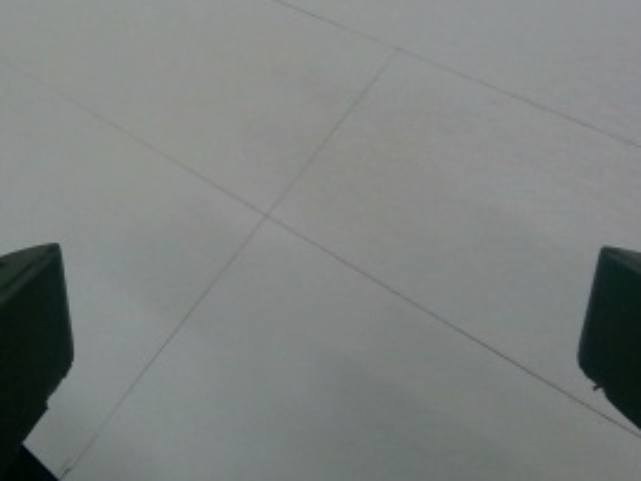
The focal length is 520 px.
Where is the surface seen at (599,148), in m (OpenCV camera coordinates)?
(0.099, -0.033, 0.193)

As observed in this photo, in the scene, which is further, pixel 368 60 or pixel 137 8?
pixel 137 8

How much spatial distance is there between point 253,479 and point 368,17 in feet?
0.621

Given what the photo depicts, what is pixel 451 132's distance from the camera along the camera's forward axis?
0.200 metres

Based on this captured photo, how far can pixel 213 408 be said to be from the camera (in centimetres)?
16.3

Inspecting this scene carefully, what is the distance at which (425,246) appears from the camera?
0.594ft

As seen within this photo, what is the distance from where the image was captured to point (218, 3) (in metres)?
0.239

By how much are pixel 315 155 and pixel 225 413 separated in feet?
0.324

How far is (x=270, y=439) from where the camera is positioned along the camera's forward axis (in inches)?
6.22

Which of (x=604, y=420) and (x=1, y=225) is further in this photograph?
(x=1, y=225)

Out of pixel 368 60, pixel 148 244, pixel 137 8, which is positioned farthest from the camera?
pixel 137 8

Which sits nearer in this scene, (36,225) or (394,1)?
(36,225)

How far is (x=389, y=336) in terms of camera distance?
0.169 meters

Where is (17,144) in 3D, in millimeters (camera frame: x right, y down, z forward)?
(-130, -42, 212)

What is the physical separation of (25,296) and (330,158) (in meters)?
0.139

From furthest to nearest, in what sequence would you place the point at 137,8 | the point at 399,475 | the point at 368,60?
the point at 137,8 > the point at 368,60 > the point at 399,475

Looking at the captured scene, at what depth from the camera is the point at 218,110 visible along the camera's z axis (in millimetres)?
212

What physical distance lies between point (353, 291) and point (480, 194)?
2.27 inches

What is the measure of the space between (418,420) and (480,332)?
34mm

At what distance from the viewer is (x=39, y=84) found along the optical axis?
225mm

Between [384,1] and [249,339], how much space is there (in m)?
0.160

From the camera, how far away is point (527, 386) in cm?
16.0

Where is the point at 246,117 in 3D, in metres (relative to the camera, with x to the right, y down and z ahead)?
(-0.030, -0.050, 0.209)
